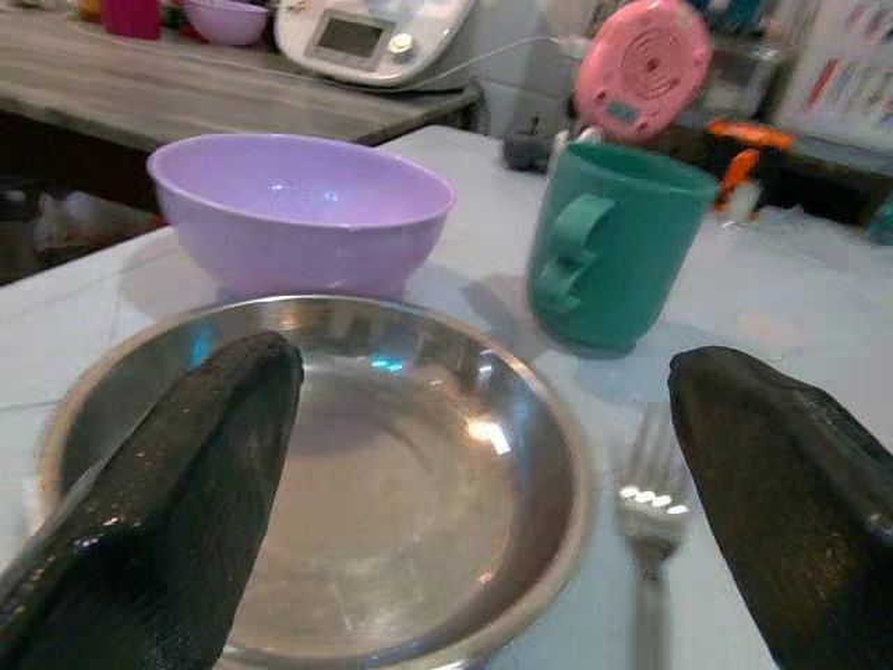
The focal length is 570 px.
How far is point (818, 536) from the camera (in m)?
0.063
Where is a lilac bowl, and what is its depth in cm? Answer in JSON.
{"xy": [314, 189], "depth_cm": 32.5}
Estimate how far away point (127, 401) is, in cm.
17.4
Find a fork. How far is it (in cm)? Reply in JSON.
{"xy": [656, 482], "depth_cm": 21.0}
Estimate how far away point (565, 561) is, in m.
0.144
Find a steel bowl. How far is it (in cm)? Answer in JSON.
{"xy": [429, 524], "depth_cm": 18.2}
